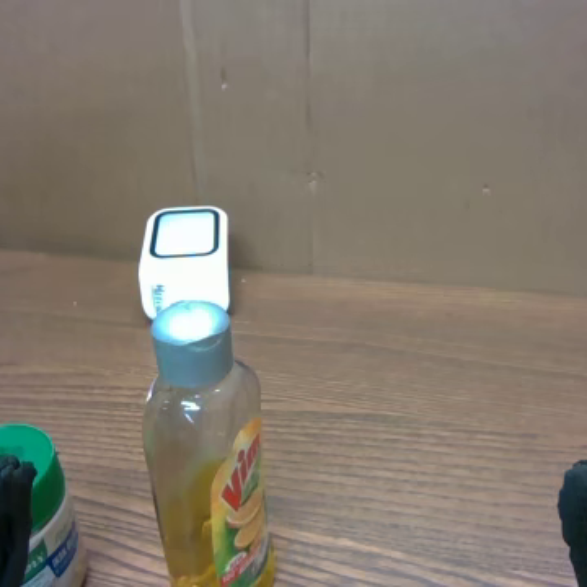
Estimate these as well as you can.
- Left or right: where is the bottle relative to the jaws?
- left
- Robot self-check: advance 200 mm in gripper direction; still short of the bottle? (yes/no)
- no
